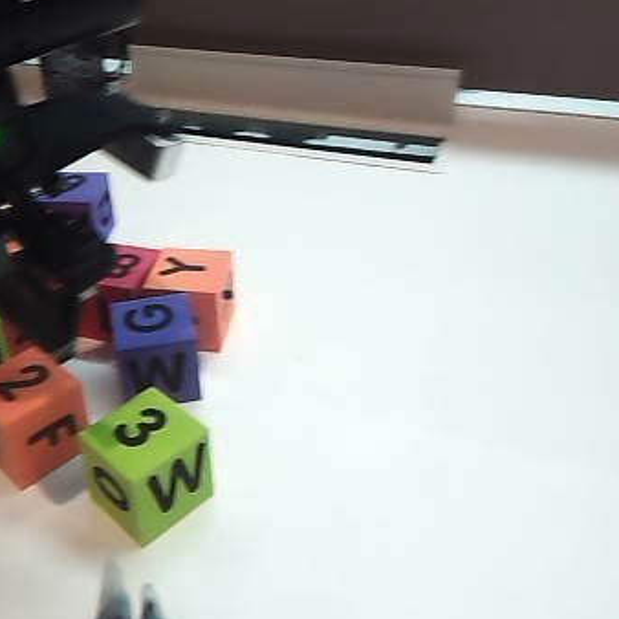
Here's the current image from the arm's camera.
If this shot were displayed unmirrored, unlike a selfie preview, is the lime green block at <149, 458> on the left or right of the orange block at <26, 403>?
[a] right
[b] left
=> a
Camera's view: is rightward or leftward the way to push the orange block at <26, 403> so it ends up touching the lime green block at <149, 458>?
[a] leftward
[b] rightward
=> b
